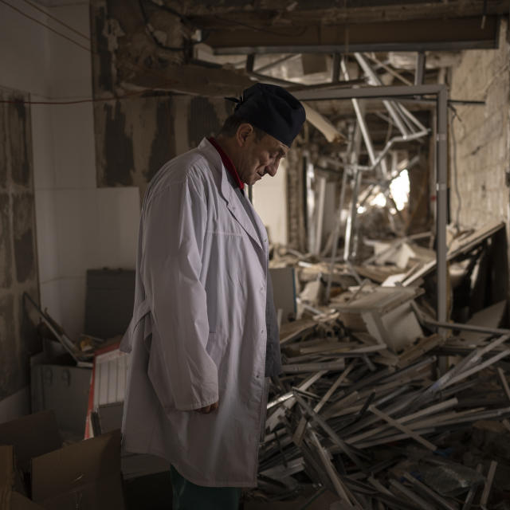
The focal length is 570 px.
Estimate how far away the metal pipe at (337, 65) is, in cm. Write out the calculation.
Endpoints: (337, 52), (335, 83)
True span ≈ 23.7 cm
Apparent span = √((337 - 335)² + (83 - 52)²) = 31 px
Depth = focal length × true span / apparent span = 570 × 23.7 / 31 = 435.8 cm
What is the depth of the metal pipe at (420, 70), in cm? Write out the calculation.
Endpoints: (421, 51), (418, 85)
True span ≈ 27.8 cm
Apparent span = √((421 - 418)² + (85 - 51)²) = 34 px
Depth = focal length × true span / apparent span = 570 × 27.8 / 34 = 466.1 cm
